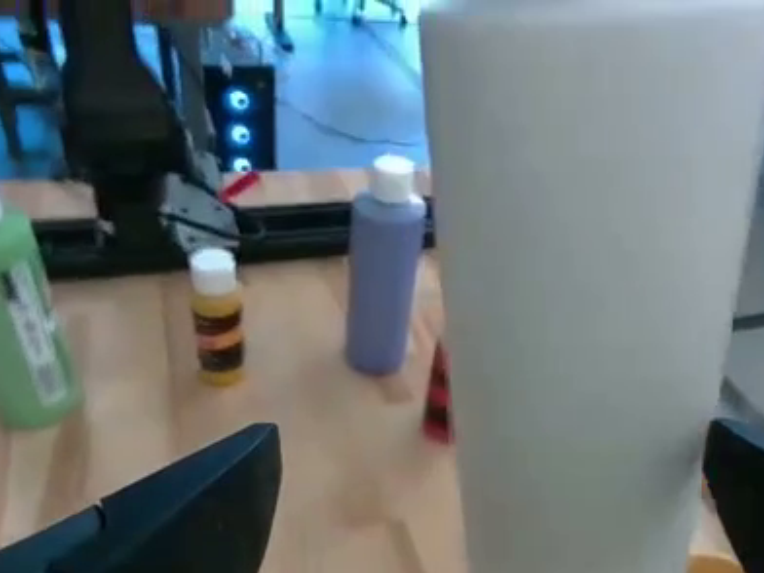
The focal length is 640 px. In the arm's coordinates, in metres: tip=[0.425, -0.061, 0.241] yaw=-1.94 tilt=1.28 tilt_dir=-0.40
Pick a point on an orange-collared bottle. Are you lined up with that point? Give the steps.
Orange-collared bottle: pixel (215, 285)
Spot straight below the gripper: (510, 452)
Gap right in the image ≈ -0.148 m
Gap up in the image ≈ 0.274 m
Image right, in the arm's axes = (cos(yaw), sin(yaw)) = (cos(-1.94), sin(-1.94)) = (-0.361, -0.933)
Image up, in the arm's axes = (-sin(yaw), cos(yaw)) = (0.933, -0.361)
Move = gap right × image right + gap up × image up = -0.148 × (-0.361, -0.933) + 0.274 × (0.933, -0.361) = (0.309, 0.039) m
Target = tip + move = (0.425, -0.061) + (0.309, 0.039) = (0.734, -0.022) m
Distance to move = √(0.309² + 0.039²) = 0.311 m
Lined up (within 0.02 m)? 0.311 ≥ 0.02, so no
